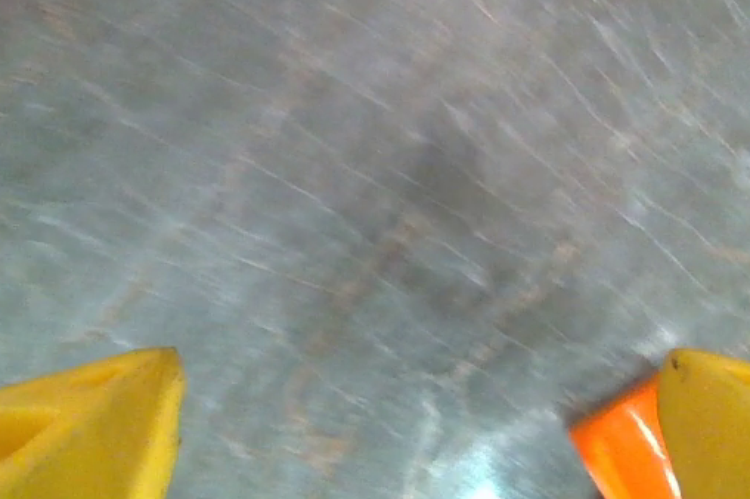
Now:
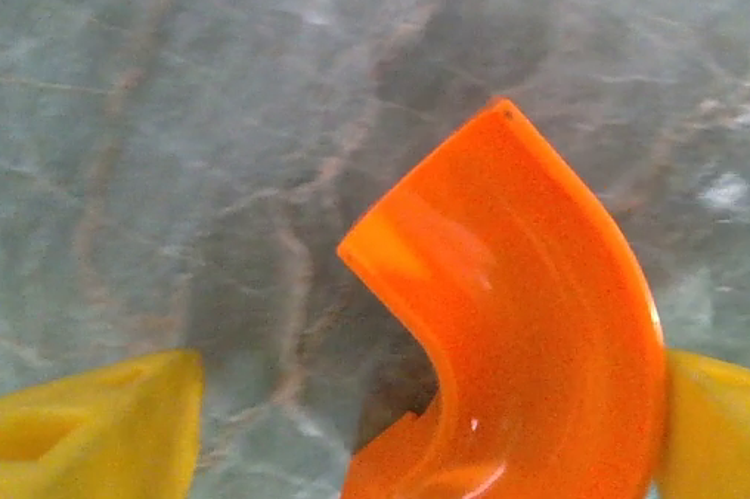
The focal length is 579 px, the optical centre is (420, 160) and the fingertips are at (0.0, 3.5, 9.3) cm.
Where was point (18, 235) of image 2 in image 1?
[255, 369]
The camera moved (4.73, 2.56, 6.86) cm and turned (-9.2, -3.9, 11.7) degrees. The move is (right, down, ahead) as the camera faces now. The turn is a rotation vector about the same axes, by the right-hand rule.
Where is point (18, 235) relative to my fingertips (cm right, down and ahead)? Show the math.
In image 1: (255, 369)
Lens distortion: small
Corrected for the turn = (255, 369) rotated by (9.2, 3.9, -11.7) degrees = (337, 290)
Shift in x = 337 - 18 = 319 px
Pixels from centre = 337 - 420 = -83 px
Depth = (focal length × move right - pixels from centre × move ahead) / shift = (579 × 4.73 - (-83) × 6.86) / 319 = (2738.67 - (-569.38)) / 319 = 3308.05 / 319 = 10.4 cm
Right of the camera = (x - centre x) × depth / focal length = (18 - 420) × 10.4 / 579 = -7.2 cm
Down from the camera = (y - centre y) × depth / focal length = (235 - 160) × 10.4 / 579 = 1.3 cm
Offset = (right, down, depth) - fingertips = (-7.2, 1.3, 10.4) - (0.0, 3.5, 9.3) = (-7.2, -2.2, 1.1) cm
Between the fingers? no
